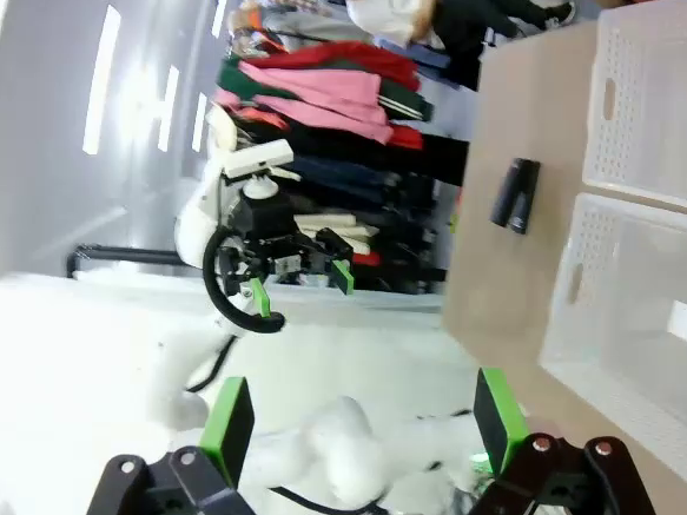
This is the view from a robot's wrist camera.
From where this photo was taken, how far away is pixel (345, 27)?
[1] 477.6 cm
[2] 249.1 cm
[2] 249.1 cm
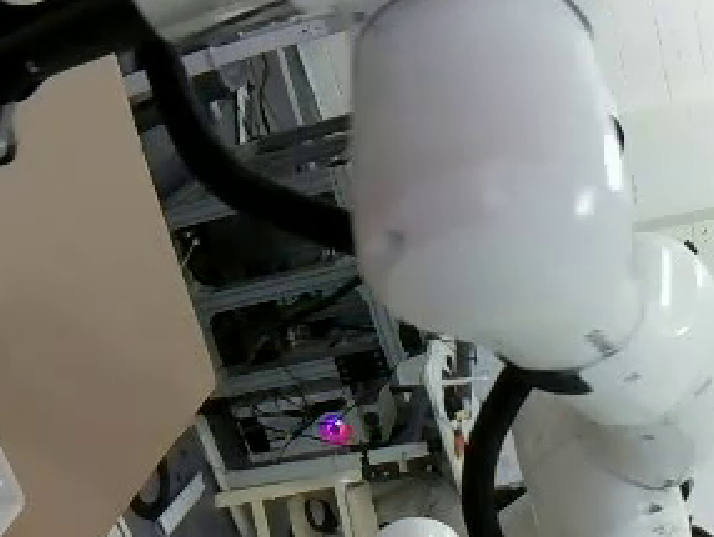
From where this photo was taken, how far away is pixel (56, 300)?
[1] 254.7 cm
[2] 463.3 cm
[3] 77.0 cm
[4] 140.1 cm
[3] 77.0 cm
